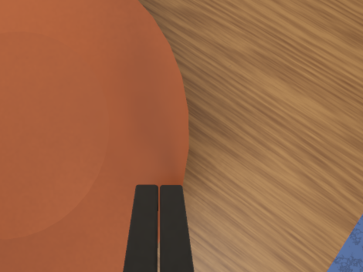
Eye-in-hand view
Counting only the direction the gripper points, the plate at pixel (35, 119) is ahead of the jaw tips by 4.8 cm.
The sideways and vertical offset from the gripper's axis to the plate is 8.4 cm left and 2.5 cm up.
